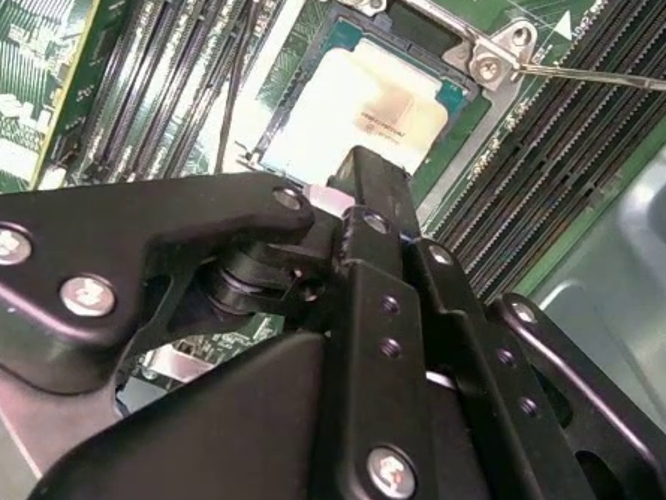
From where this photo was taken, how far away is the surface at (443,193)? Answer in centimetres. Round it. Roughly 20 centimetres.
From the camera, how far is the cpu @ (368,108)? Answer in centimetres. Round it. Roughly 18 centimetres from the viewpoint.
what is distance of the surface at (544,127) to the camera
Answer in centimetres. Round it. That's 19 centimetres.
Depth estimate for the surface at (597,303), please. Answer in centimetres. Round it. The surface at (597,303) sits about 20 centimetres away.
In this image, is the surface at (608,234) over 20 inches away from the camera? nope
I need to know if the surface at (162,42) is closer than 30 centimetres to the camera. yep
